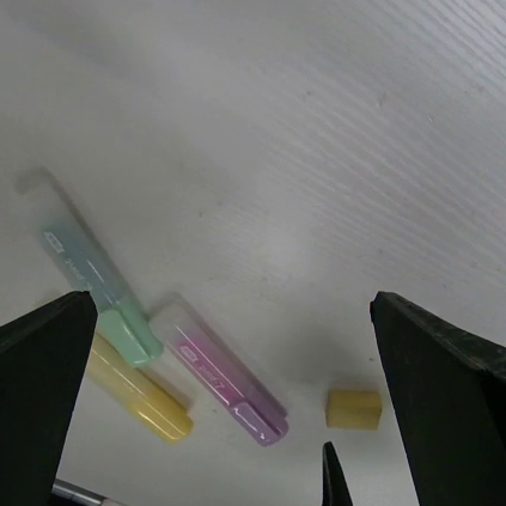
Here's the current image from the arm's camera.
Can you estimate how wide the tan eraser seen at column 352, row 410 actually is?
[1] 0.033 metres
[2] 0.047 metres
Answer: [1]
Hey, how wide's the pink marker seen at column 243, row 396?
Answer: 0.022 metres.
